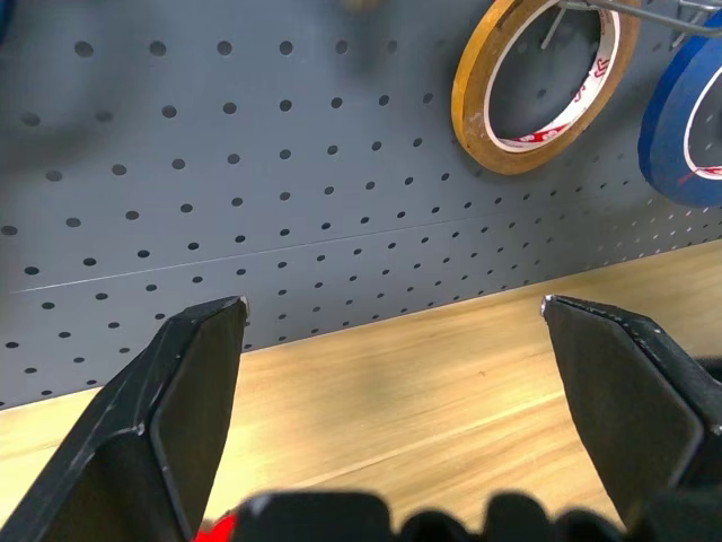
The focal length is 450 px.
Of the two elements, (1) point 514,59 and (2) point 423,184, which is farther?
(2) point 423,184

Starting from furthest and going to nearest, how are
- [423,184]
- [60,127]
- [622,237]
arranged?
[622,237]
[423,184]
[60,127]

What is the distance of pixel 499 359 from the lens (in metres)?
0.33

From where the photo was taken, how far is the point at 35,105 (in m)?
0.16

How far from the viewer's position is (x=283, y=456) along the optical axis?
26.6 cm

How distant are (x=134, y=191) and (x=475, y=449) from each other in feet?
0.80

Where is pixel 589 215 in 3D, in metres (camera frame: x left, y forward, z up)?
(-0.181, 0.347, 0.046)

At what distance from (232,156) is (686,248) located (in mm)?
461

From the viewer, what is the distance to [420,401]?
30.1cm

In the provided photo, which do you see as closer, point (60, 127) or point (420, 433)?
point (60, 127)

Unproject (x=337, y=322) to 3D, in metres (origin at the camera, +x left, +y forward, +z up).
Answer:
(0.015, 0.329, -0.036)

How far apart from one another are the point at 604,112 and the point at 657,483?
0.26m

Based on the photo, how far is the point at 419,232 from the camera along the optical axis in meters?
0.29

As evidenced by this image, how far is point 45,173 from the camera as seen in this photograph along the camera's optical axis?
180 millimetres

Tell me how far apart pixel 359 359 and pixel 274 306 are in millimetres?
73

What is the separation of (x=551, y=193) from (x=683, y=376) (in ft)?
0.88

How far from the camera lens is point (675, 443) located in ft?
0.21

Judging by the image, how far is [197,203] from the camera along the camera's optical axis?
0.22 metres

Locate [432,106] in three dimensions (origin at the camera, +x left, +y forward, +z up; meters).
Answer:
(-0.037, 0.225, 0.085)

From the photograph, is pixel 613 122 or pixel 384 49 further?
pixel 613 122

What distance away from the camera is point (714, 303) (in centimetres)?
39.4

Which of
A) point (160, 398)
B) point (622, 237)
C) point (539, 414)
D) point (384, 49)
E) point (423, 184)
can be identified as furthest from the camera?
point (622, 237)

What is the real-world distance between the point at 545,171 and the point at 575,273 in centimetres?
15.3
